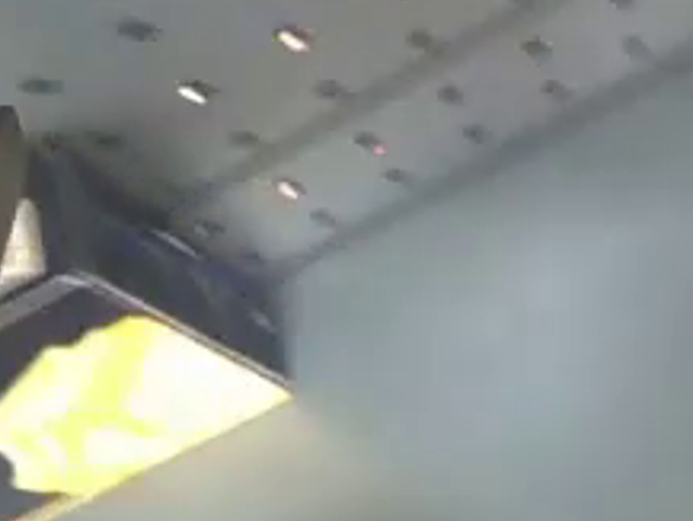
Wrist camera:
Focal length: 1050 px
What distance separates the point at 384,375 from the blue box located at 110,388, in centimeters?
~7.0cm
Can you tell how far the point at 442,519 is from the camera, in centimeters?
~25.6cm
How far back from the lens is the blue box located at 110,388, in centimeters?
~25.1cm
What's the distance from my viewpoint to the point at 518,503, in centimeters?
~25.1cm
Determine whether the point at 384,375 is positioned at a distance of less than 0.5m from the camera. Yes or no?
yes
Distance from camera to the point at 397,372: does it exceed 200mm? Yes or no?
yes
